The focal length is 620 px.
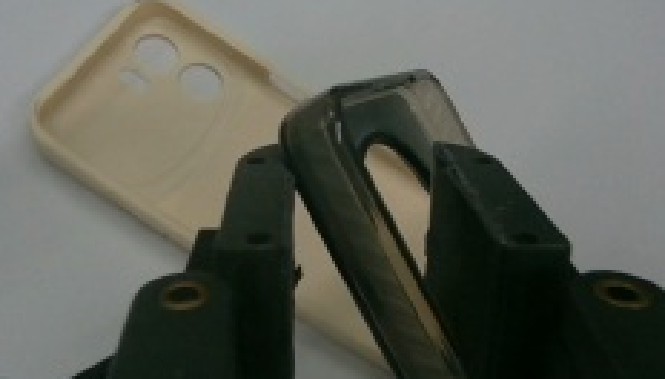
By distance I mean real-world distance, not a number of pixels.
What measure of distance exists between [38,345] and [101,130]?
0.255ft

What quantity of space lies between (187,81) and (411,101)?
0.460ft

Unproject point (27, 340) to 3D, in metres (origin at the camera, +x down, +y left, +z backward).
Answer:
(0.046, 0.094, -0.190)

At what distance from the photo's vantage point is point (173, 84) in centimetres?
24.3

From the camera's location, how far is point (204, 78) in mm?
250

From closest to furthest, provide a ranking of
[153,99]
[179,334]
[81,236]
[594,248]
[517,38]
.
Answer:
[179,334] → [81,236] → [153,99] → [594,248] → [517,38]

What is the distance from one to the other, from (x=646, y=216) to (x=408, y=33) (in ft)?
0.484

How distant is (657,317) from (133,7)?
224 millimetres

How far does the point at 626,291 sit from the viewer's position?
7.4 centimetres

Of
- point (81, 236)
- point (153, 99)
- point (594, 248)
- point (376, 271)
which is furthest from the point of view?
point (594, 248)

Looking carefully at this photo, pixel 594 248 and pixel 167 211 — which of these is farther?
pixel 594 248

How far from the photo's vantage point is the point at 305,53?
10.81 inches

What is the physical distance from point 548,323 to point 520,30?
0.283 m

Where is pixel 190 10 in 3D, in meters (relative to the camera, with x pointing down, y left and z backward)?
(-0.075, 0.059, -0.254)

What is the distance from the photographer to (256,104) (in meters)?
0.254

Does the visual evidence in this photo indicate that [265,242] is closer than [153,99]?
Yes

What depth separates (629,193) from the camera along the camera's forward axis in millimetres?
313

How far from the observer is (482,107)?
301mm

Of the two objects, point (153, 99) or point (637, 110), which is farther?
point (637, 110)

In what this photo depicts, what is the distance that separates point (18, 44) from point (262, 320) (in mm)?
196

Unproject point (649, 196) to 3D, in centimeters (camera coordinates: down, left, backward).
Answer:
(0.3, -15.9, -31.7)

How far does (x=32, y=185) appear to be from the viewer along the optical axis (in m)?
0.209

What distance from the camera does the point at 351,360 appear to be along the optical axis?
226 mm
